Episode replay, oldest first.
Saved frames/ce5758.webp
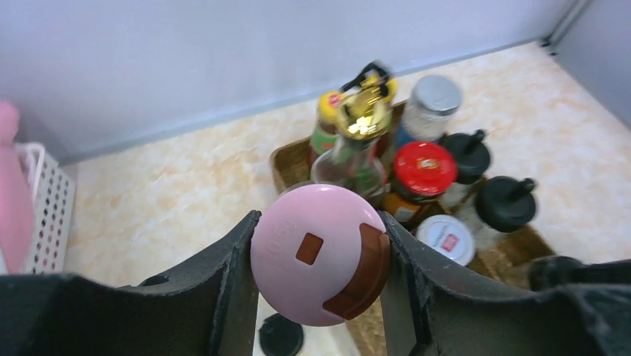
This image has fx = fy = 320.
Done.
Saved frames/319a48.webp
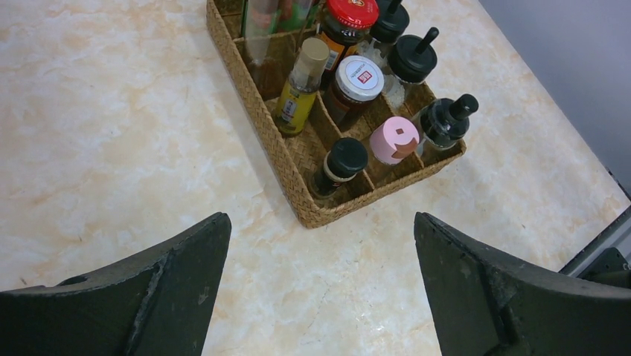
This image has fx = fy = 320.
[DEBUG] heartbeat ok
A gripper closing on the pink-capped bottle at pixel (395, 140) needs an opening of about 58mm.
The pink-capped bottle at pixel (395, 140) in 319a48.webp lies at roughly 360mm from the camera.
